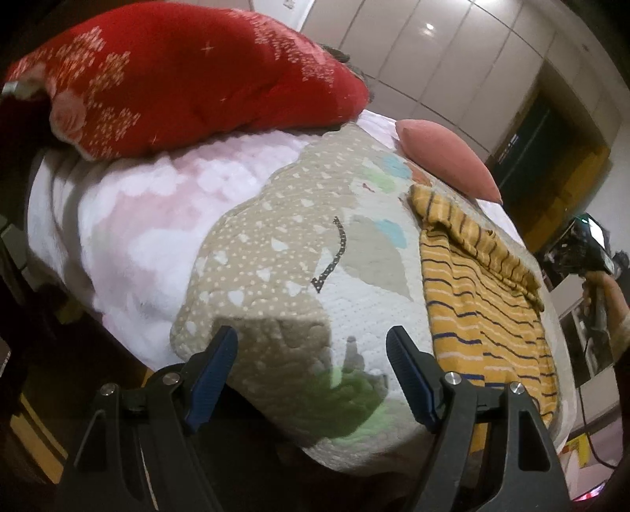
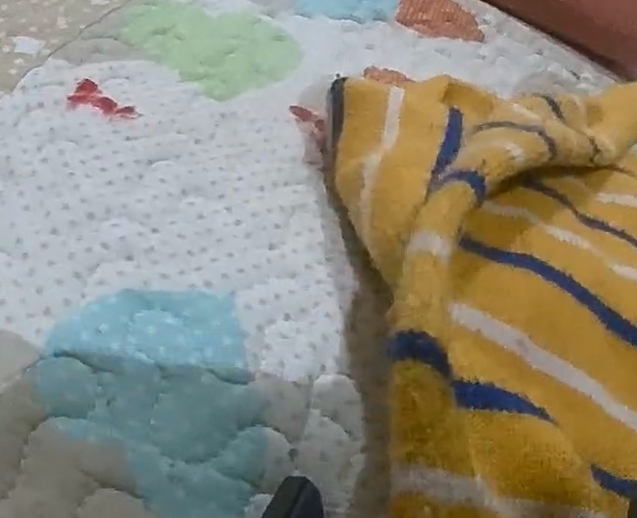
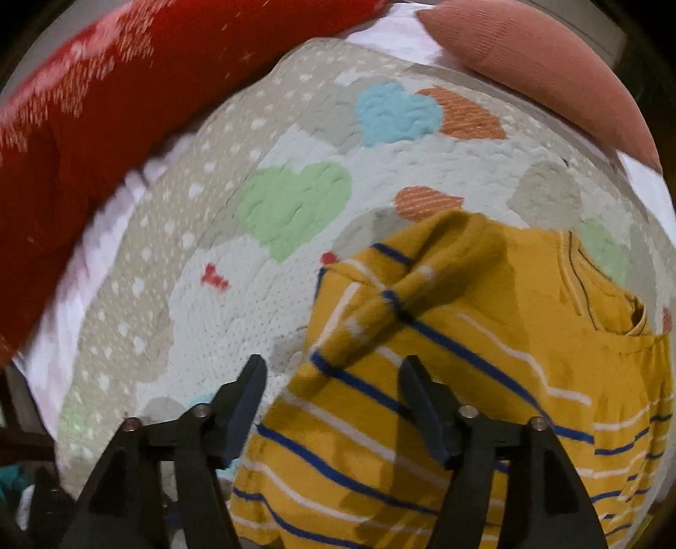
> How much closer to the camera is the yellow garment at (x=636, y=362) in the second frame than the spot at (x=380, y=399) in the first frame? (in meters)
0.031 meters
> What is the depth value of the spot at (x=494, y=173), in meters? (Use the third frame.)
0.176 meters
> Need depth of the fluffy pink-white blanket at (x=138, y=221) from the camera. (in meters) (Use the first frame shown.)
0.175 meters
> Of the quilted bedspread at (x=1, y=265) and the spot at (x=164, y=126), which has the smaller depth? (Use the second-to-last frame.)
the quilted bedspread at (x=1, y=265)
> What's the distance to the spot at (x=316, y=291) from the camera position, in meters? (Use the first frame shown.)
0.193 meters
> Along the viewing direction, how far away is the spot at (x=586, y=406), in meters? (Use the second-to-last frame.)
0.124 meters
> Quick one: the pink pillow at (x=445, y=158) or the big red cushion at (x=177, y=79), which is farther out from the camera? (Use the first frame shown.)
the pink pillow
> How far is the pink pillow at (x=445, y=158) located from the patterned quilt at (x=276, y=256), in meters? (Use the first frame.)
0.646 meters
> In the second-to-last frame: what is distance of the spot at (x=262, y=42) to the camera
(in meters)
0.255 meters
